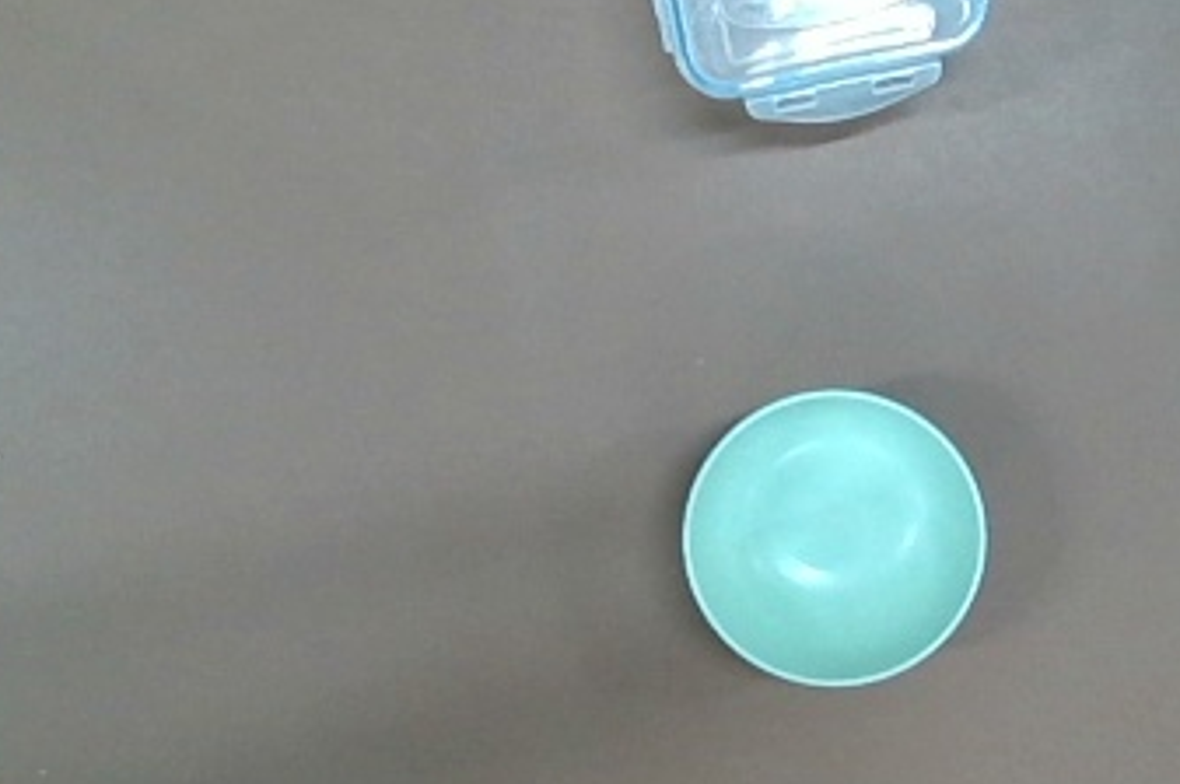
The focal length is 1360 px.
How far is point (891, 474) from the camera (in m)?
0.631
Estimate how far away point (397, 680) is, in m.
0.660
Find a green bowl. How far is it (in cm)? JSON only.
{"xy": [838, 540], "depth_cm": 63.7}
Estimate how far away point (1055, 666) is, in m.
0.655
